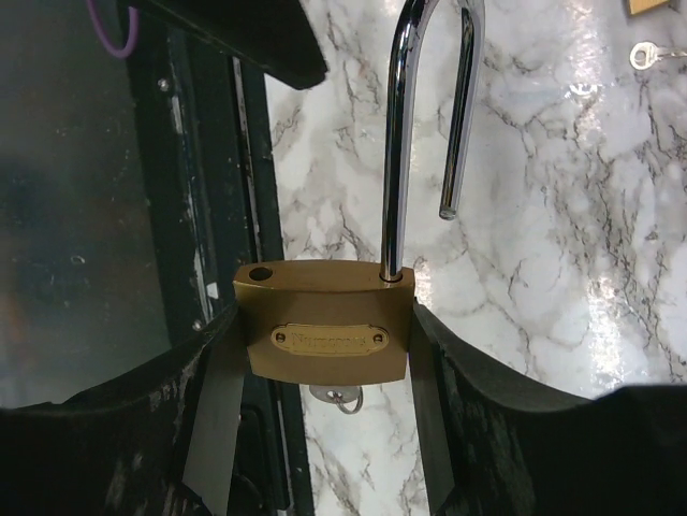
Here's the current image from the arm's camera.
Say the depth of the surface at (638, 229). 26.5 cm
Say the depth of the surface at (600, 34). 25.8 cm
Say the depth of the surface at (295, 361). 14.2 cm
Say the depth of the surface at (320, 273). 13.5 cm
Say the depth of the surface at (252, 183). 39.2 cm
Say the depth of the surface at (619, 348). 27.9 cm
